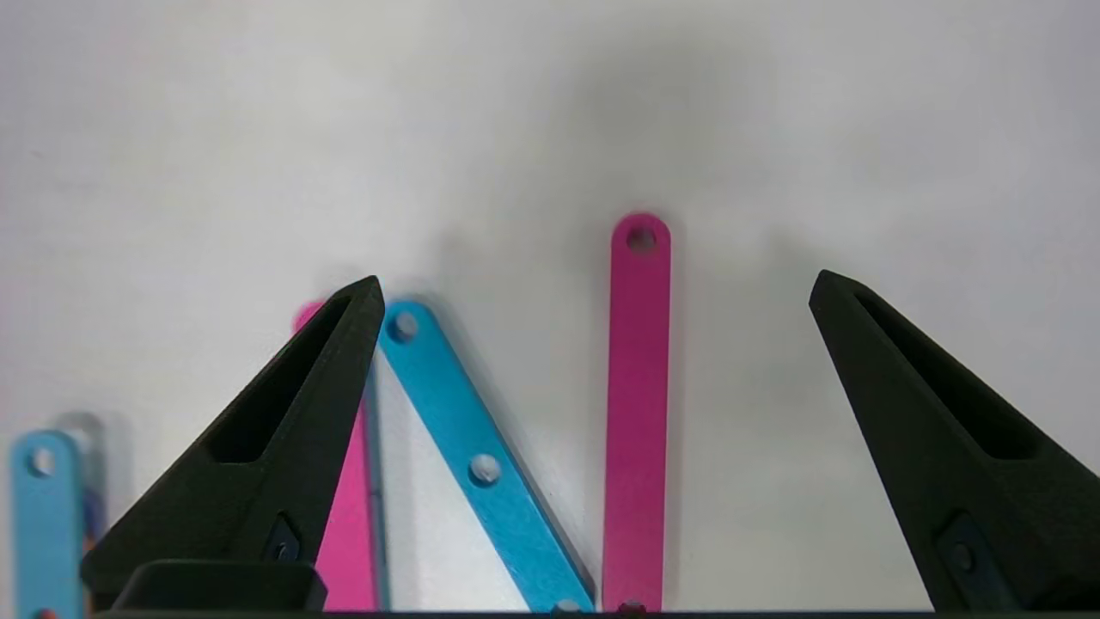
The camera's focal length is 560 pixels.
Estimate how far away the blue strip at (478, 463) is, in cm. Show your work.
Real span ≈ 1.8 cm
Endpoints: (455, 477), (506, 448)
Span in pixels = sqrt((506 - 455)^2 + (477 - 448)^2) = 59 px
Depth = focal length * real span / span in pixels = 560 * 1.8 / 59 = 17.1 cm
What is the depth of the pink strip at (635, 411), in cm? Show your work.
Real span ≈ 1.7 cm
Endpoints: (607, 411), (666, 413)
Span in pixels = sqrt((666 - 607)^2 + (413 - 411)^2) = 59 px
Depth = focal length * real span / span in pixels = 560 * 1.7 / 59 = 16.1 cm
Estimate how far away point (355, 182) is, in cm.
17.9
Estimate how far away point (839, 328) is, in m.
0.114
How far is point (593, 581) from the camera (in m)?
0.172
